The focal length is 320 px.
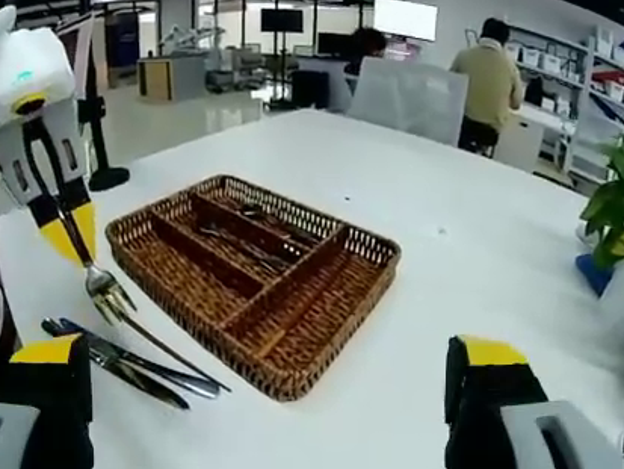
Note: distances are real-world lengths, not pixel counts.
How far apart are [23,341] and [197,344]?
230 millimetres

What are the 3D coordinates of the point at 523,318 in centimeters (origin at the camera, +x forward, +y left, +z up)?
(38.3, -31.5, -12.8)

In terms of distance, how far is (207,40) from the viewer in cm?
498.3

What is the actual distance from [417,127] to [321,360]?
1071mm

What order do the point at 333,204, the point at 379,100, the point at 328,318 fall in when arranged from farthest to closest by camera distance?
the point at 379,100, the point at 333,204, the point at 328,318

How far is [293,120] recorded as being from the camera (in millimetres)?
1174

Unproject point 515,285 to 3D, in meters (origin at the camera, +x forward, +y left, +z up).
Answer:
(0.445, -0.339, -0.089)

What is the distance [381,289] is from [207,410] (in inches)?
9.37

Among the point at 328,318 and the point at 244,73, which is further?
the point at 244,73

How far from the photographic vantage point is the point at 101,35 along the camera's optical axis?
13.571ft

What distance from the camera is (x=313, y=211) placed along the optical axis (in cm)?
48.6

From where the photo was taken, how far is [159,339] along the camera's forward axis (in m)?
0.314

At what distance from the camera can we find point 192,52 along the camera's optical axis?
4.582 m

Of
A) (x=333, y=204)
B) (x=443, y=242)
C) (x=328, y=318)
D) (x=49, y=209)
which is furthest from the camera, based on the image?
(x=333, y=204)

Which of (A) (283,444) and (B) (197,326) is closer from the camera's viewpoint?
(A) (283,444)

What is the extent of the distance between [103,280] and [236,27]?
21.531 ft

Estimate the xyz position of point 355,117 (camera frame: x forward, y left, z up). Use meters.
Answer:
(1.261, -0.193, 0.481)

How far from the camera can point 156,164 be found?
2.346 feet

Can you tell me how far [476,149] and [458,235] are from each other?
1.979 meters

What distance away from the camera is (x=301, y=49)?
15.784 ft

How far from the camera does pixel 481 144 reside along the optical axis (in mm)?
2093

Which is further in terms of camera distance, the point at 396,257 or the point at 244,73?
the point at 244,73

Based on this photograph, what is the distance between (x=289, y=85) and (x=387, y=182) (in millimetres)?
4628
